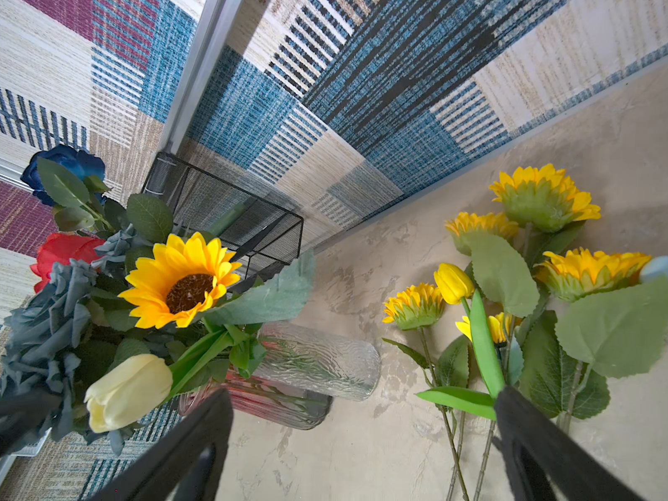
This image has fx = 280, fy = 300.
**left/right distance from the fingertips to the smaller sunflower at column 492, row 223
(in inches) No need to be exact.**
right 6

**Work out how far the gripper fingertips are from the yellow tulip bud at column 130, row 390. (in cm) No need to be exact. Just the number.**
16

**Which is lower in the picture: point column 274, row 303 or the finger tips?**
the finger tips

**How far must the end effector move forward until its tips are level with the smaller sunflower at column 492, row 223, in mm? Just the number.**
248

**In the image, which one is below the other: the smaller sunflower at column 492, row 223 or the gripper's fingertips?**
the gripper's fingertips

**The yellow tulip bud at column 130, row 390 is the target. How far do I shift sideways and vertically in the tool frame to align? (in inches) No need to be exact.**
left 5 and down 2

